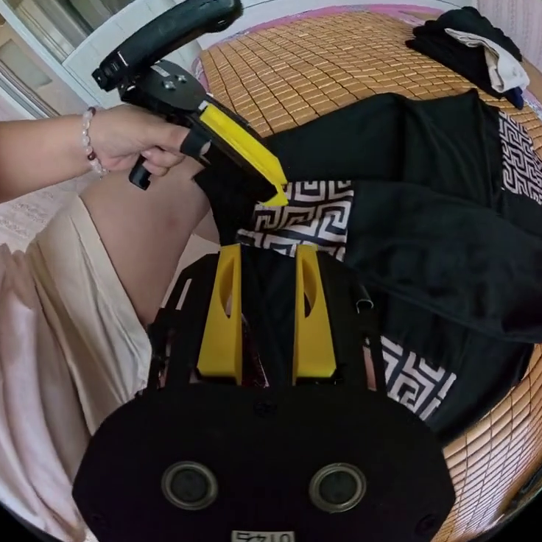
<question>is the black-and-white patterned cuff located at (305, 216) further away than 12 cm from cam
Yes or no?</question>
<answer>yes</answer>
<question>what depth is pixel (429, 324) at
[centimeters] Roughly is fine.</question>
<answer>about 17 cm</answer>
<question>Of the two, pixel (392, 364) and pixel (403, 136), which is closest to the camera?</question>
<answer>pixel (392, 364)</answer>
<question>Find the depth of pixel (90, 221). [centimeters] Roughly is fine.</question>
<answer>about 18 cm</answer>
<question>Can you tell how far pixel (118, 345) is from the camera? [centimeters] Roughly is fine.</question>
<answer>about 19 cm</answer>
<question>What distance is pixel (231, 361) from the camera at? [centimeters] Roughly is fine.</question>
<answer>about 6 cm</answer>
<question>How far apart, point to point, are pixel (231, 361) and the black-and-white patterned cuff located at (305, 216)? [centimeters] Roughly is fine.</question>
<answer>about 19 cm</answer>
